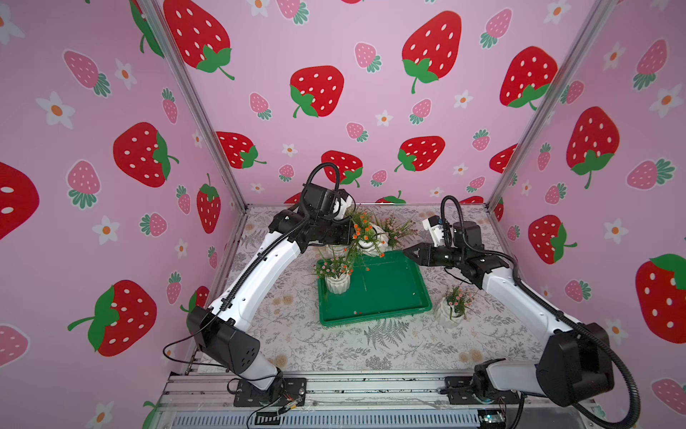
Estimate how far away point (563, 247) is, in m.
0.840
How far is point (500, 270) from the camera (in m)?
0.586
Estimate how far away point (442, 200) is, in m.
0.696
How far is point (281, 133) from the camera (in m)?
0.998
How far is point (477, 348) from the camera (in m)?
0.837
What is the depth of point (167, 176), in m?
0.778
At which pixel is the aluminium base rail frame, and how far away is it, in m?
(424, 393), 0.764 m
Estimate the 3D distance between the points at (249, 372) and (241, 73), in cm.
86.1
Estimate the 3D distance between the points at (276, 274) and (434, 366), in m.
0.606
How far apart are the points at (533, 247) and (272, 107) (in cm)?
108.9
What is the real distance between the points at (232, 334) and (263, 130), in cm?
79.0
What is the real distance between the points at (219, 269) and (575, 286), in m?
1.259
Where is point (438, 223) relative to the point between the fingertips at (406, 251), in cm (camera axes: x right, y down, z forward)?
8.1, -8.6, -6.5
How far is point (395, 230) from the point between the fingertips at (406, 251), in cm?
15.5
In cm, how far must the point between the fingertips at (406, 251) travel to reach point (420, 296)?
21.6
